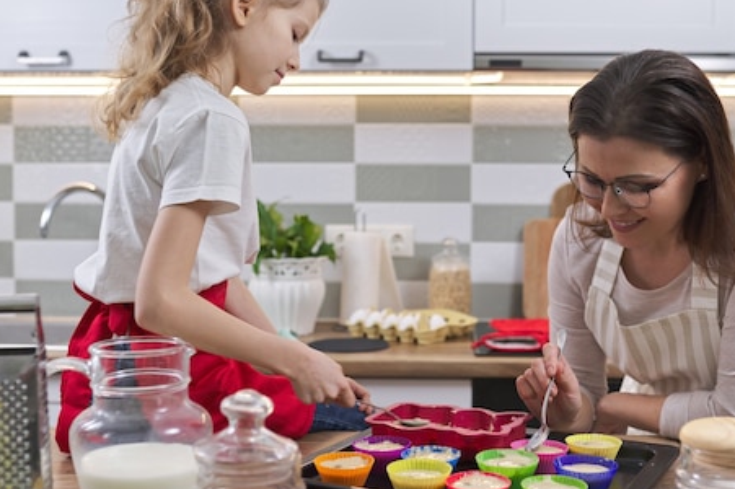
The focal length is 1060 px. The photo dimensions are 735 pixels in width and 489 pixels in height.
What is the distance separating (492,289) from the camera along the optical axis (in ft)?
9.69

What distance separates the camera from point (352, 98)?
295cm

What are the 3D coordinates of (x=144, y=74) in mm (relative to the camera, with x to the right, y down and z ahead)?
(-305, -233, 1463)

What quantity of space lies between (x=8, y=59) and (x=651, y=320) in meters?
1.75

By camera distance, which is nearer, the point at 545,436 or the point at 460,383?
the point at 545,436

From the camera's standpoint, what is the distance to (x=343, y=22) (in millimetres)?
2556

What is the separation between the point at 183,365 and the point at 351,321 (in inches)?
61.2

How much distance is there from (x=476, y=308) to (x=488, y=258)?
14cm

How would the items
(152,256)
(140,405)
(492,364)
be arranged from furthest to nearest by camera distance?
(492,364) → (152,256) → (140,405)

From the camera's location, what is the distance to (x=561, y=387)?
60.6 inches

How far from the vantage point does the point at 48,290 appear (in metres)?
3.08

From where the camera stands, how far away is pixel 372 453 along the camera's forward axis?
4.07ft

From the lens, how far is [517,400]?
93.1 inches

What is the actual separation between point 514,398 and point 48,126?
5.16 ft

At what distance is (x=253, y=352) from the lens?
1.27m

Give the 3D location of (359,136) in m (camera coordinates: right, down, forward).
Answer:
(-0.02, -0.30, 2.96)

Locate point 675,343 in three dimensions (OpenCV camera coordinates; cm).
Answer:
(50, 16, 169)

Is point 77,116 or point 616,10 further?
point 77,116

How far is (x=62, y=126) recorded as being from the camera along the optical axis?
120 inches

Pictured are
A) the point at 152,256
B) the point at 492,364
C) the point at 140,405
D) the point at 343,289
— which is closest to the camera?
the point at 140,405

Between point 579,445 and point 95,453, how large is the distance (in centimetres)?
56

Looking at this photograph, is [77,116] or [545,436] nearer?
[545,436]

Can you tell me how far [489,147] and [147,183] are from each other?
1.64m
